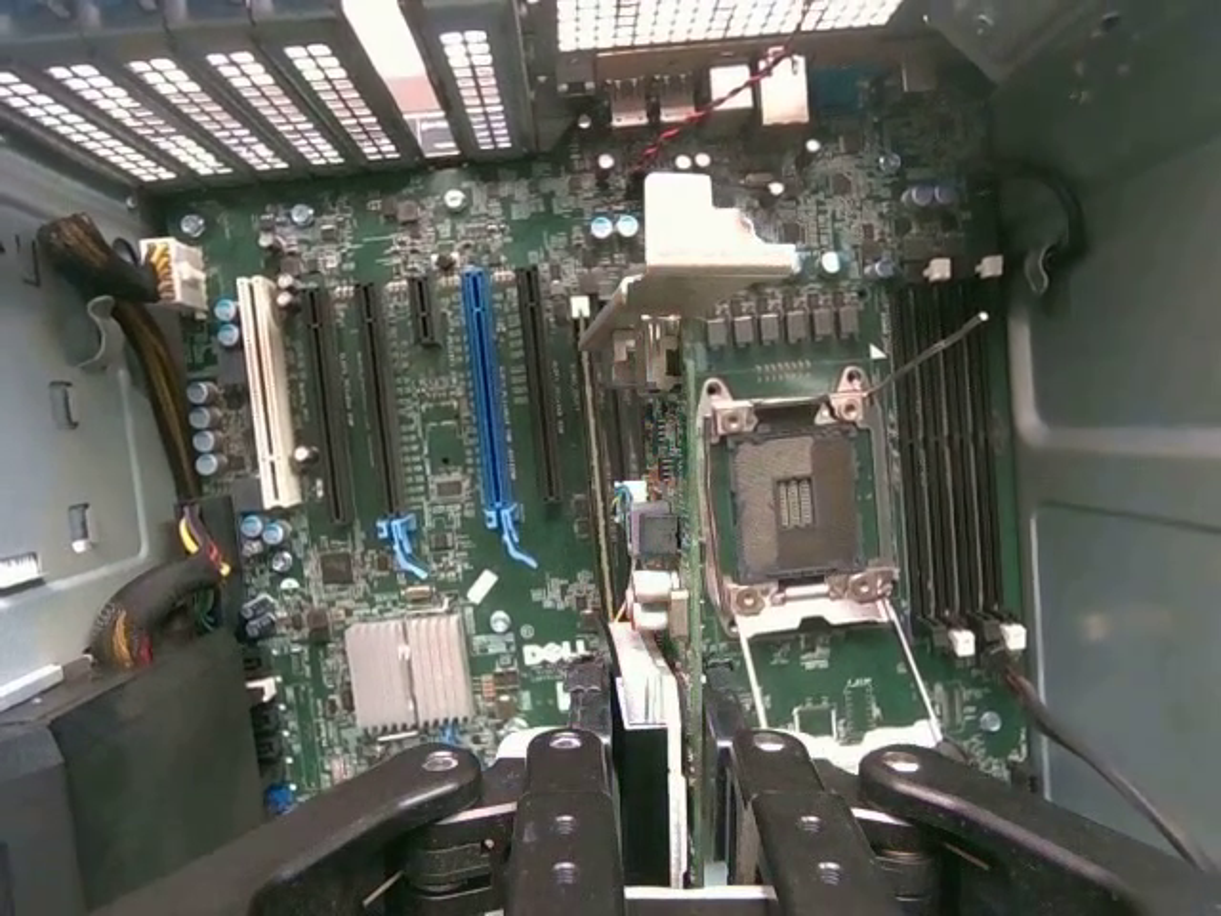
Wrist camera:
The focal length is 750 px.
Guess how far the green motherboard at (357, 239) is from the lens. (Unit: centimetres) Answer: 28.7 cm
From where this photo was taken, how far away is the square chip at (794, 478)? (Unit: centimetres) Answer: 29.6 cm
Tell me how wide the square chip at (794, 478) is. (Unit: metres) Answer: 0.048 m
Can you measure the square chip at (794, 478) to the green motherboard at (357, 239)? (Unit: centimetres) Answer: 19.3 cm
